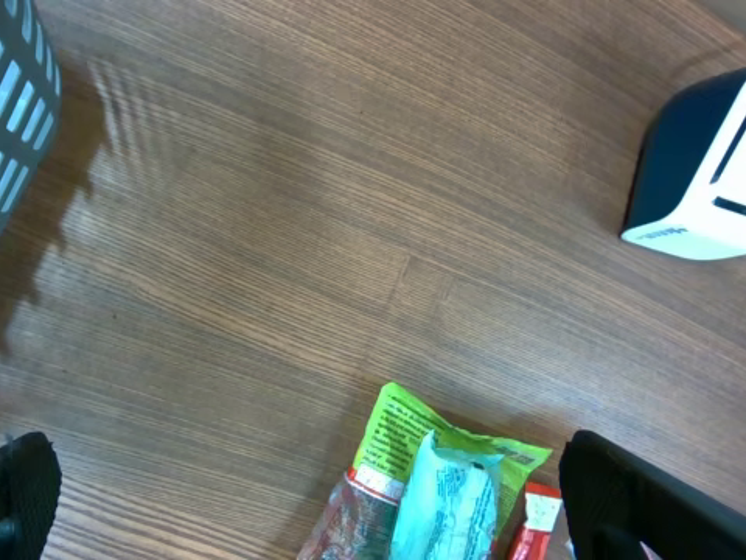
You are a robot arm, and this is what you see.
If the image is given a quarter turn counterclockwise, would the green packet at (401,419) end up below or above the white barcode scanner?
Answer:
Below.
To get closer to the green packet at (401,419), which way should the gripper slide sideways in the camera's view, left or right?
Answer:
Right.
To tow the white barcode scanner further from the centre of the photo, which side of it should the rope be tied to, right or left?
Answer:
Right.
